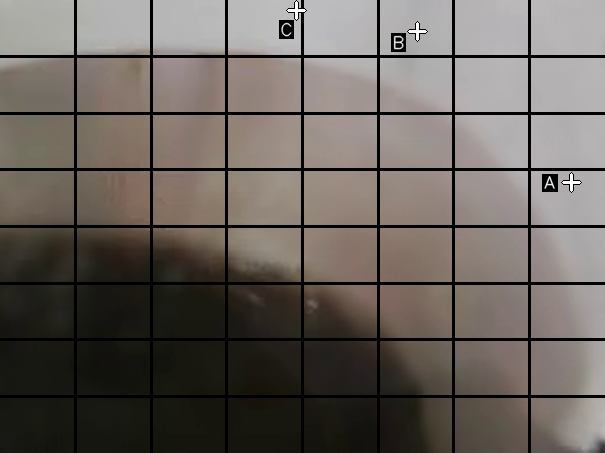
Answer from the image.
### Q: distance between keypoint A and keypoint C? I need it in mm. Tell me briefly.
From keypoint A to keypoint C it is 97 mm.

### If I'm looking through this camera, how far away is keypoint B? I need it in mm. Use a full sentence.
The estimated depth of keypoint B from the camera is 341 mm.

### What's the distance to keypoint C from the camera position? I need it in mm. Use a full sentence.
The distance from the camera to keypoint C comes out to 347 mm.

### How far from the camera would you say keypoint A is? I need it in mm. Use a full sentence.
In this image, the depth of keypoint A is roughly 355 mm.

